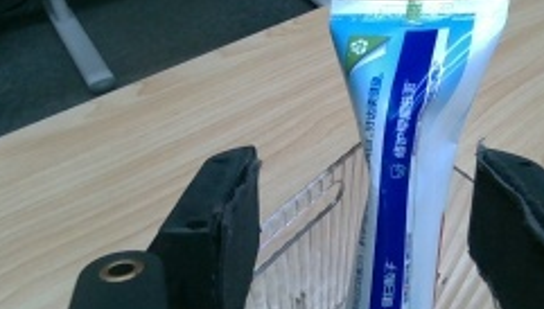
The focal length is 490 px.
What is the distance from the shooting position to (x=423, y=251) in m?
0.153

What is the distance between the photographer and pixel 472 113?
352 millimetres

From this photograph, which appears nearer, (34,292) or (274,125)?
(34,292)

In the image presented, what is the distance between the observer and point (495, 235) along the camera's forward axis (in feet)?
0.287

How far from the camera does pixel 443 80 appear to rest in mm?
146

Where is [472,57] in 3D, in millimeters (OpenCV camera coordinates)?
(62, -30, 147)

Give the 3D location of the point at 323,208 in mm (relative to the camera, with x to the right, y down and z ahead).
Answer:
(22, 23, 203)

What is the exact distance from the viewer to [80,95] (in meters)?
1.318

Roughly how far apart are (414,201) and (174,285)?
96 millimetres

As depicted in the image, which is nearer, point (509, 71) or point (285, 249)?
point (285, 249)

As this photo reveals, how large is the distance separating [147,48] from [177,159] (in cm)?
118.6

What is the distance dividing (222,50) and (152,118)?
8.9 cm

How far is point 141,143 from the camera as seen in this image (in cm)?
34.2

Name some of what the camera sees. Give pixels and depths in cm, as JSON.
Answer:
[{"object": "tube", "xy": [411, 181], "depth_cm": 15.0}]

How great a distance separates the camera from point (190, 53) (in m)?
1.424

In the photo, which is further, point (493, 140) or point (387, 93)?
point (493, 140)

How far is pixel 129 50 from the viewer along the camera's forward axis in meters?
1.436

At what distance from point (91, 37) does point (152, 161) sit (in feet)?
4.200
